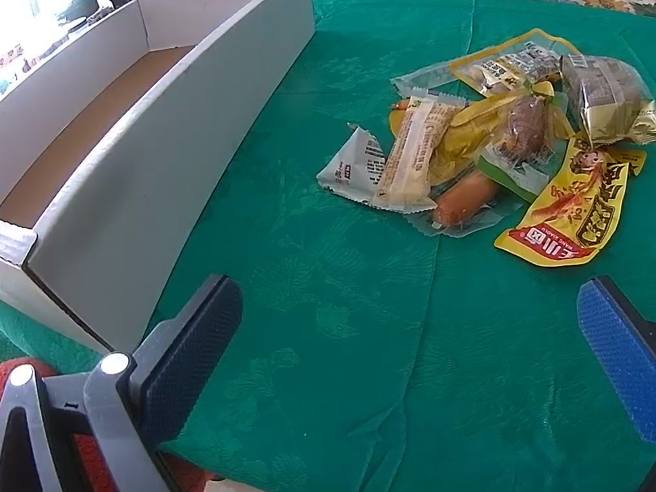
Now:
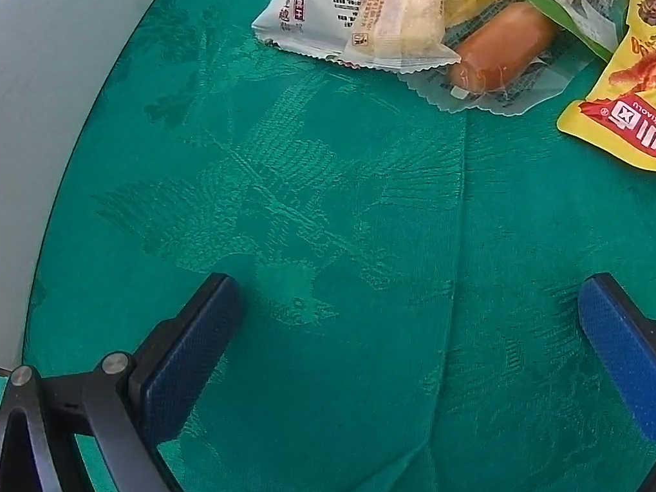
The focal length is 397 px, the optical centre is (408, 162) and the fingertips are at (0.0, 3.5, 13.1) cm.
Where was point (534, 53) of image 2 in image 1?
[484, 201]
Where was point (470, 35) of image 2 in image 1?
[446, 191]
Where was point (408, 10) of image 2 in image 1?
[409, 177]
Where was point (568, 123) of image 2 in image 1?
[500, 242]
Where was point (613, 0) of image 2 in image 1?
[548, 159]
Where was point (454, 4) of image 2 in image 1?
[441, 170]
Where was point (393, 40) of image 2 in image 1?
[400, 194]
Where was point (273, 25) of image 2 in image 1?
[330, 178]
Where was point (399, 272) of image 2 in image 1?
[394, 315]
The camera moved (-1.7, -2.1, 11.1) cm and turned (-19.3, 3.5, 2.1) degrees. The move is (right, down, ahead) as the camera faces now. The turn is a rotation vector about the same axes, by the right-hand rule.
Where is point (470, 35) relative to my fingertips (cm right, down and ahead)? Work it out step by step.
In image 1: (446, 191)
Lens distortion: too large to triangulate
Depth by eye ≈ 14.7 cm
Right of the camera ≈ 2.4 cm
Down from the camera ≈ -4.9 cm
Offset = (right, down, depth) - fingertips = (2.4, -4.9, 14.7) - (0.0, 3.5, 13.1) = (2.4, -8.4, 1.6) cm
Between the fingers? no
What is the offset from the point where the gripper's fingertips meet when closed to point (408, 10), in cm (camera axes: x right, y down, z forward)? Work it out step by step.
In image 1: (409, 177)
Lens distortion: too large to triangulate
Depth by eye ≈ 13.8 cm
Right of the camera ≈ 0.0 cm
Down from the camera ≈ -5.6 cm
Offset = (right, down, depth) - fingertips = (0.0, -5.6, 13.8) - (0.0, 3.5, 13.1) = (0.0, -9.1, 0.7) cm
Between the fingers? no
